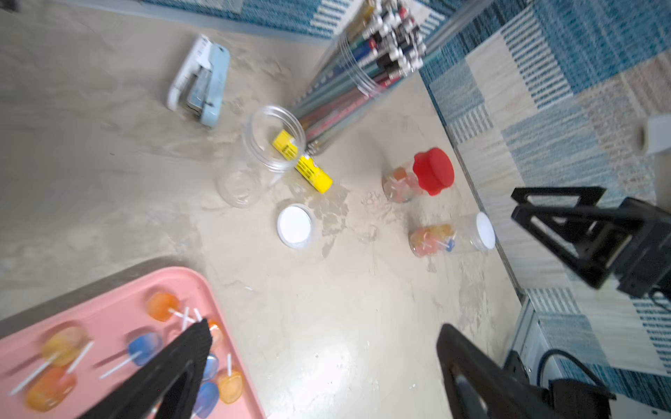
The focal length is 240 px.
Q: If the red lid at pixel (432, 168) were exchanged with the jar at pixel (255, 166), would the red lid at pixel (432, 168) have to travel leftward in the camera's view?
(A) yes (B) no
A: (A)
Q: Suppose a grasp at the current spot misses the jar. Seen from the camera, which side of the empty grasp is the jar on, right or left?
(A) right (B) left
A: (B)
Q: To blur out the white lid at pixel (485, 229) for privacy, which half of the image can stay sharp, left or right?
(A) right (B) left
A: (B)
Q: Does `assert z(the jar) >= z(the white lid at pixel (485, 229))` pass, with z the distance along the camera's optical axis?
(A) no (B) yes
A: (A)
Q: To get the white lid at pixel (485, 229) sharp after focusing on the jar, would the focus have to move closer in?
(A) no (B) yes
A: (A)
